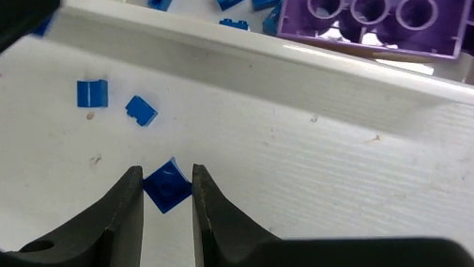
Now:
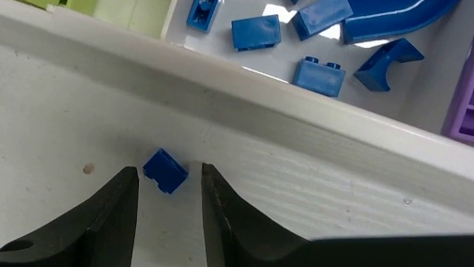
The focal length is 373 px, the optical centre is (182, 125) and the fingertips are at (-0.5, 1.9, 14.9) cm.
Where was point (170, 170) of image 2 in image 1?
[144, 109]
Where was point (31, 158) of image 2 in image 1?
[52, 112]
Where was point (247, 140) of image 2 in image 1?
[198, 86]
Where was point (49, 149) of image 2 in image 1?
[63, 104]
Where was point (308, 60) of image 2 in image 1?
[225, 21]
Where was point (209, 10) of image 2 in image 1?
out of view
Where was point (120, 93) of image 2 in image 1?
[108, 59]
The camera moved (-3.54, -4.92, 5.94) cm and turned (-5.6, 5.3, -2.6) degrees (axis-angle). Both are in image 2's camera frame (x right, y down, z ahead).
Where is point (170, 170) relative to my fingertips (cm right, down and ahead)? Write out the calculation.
Same point in image 1: (144, 109)
Lens distortion: small
Without the rotation = (144, 109) rotated by (5.6, -5.3, 2.6) degrees = (110, 69)
Parallax in y = 69 - 170 = -101 px
Pixels from centre = 69 - 125 = -56 px
Depth = (focal length × move down - pixels from centre × move ahead) / parallax = (373 × (-4.92) - (-56) × 5.94) / (-101) = (-1835.16 - (-332.64)) / (-101) = -1502.52 / (-101) = 14.9 cm
Right of the camera = (x - centre x) × depth / focal length = (170 - 182) × 14.9 / 373 = -0.5 cm
Down from the camera = (y - centre y) × depth / focal length = (170 - 125) × 14.9 / 373 = 1.8 cm
From the fingertips = (right, down, depth) - fingertips = (-0.5, 1.8, 14.9) - (-0.5, 1.9, 14.9) = (0.0, -0.1, 0.0) cm
Between the fingers? yes
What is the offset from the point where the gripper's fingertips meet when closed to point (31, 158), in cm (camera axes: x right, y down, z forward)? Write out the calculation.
Same point in image 1: (52, 112)
Lens distortion: small
Without the rotation = (52, 112) rotated by (5.6, -5.3, 2.6) degrees = (12, 67)
Parallax in y = 67 - 158 = -91 px
Pixels from centre = 67 - 125 = -58 px
Depth = (focal length × move down - pixels from centre × move ahead) / parallax = (373 × (-4.92) - (-58) × 5.94) / (-91) = (-1835.16 - (-344.52)) / (-91) = -1490.64 / (-91) = 16.4 cm
Right of the camera = (x - centre x) × depth / focal length = (31 - 182) × 16.4 / 373 = -6.6 cm
Down from the camera = (y - centre y) × depth / focal length = (158 - 125) × 16.4 / 373 = 1.5 cm
From the fingertips = (right, down, depth) - fingertips = (-6.6, 1.5, 16.4) - (-0.5, 1.9, 14.9) = (-6.1, -0.4, 1.5) cm
Between the fingers? no
